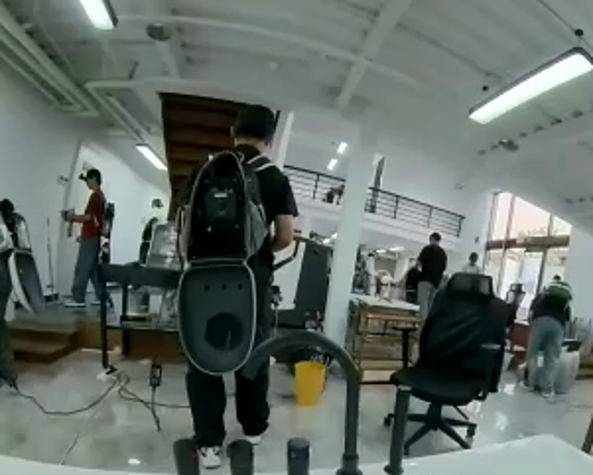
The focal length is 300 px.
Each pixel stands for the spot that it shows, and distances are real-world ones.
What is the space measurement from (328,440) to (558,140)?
3183mm

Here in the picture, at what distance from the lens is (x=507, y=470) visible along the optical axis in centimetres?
41.1

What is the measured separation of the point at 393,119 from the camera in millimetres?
3292

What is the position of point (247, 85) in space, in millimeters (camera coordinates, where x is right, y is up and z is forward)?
(-538, 1466, 3105)

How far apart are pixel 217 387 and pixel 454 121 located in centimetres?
322.0

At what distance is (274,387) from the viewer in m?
2.27

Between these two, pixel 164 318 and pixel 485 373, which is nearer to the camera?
pixel 485 373

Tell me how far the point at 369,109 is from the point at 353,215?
118.2 centimetres

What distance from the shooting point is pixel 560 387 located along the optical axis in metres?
2.11

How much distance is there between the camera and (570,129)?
78.68 inches

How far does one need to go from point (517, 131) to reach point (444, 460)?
10.853ft

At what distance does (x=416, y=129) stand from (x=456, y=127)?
450 mm

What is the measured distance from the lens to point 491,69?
204.6 cm

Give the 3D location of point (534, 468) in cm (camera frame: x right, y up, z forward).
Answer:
(52.4, -53.0, 39.3)

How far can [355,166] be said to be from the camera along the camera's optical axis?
3237 mm

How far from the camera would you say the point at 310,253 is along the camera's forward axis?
11.440ft

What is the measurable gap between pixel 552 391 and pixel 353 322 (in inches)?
94.06

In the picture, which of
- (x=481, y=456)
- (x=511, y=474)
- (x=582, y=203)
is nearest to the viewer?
(x=511, y=474)

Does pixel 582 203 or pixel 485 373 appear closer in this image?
pixel 485 373

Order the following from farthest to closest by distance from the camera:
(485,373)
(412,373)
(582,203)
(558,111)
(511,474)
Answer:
(582,203) > (558,111) > (412,373) > (485,373) > (511,474)

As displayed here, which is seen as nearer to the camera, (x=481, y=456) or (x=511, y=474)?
(x=511, y=474)

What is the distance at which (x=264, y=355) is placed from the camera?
19.18 inches

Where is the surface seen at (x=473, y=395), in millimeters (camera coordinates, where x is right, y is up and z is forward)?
(886, -807, 1203)
